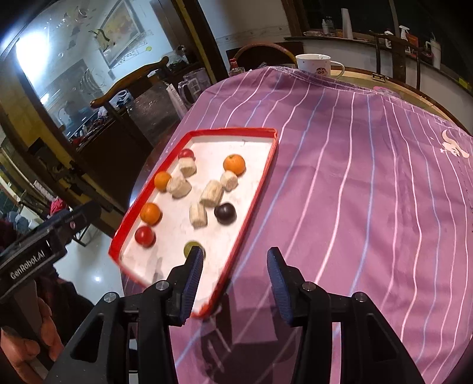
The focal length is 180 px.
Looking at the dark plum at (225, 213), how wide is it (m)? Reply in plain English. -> The physical width of the dark plum at (225, 213) comes out to 0.027 meters.
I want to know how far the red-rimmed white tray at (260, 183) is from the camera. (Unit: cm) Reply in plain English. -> From the lens, the red-rimmed white tray at (260, 183) is about 22.7 centimeters away.
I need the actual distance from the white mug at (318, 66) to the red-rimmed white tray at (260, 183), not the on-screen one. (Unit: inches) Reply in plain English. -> A straight line from the white mug at (318, 66) to the red-rimmed white tray at (260, 183) would be 15.6 inches long.
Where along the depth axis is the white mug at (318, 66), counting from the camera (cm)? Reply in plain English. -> The z-distance from the camera to the white mug at (318, 66) is 33.2 centimeters.
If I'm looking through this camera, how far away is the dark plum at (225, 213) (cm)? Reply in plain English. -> Looking through the camera, the dark plum at (225, 213) is about 22.8 centimeters away.
